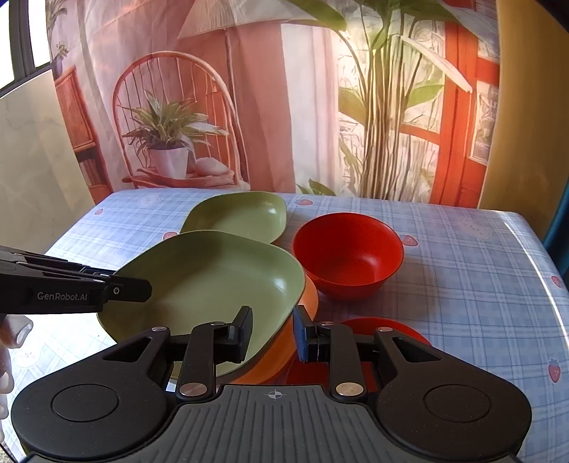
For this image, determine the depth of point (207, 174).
64.4 centimeters
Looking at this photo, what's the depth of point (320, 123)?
47.1 centimeters
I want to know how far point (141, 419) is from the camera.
4.2 centimeters
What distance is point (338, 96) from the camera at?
42.0 centimeters
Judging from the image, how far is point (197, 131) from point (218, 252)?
45.9 centimeters
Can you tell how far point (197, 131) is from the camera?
57.0 centimeters
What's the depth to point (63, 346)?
27.3 centimeters
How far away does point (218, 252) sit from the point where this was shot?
22.7 centimeters
